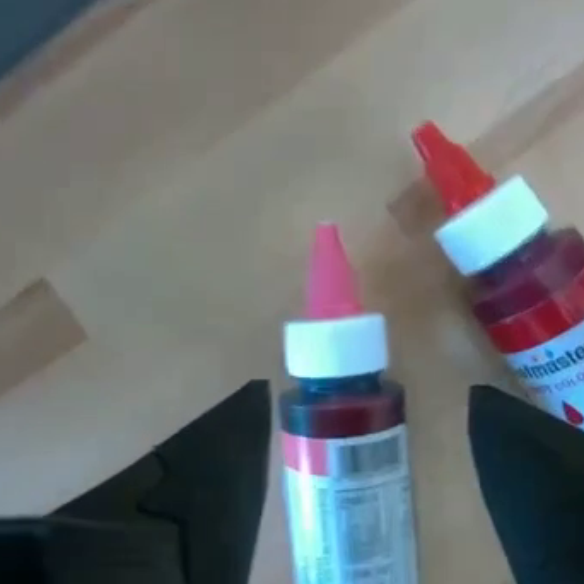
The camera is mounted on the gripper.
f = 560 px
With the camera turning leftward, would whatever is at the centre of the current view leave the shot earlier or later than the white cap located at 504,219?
later

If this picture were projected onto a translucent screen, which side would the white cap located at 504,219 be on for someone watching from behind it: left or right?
left

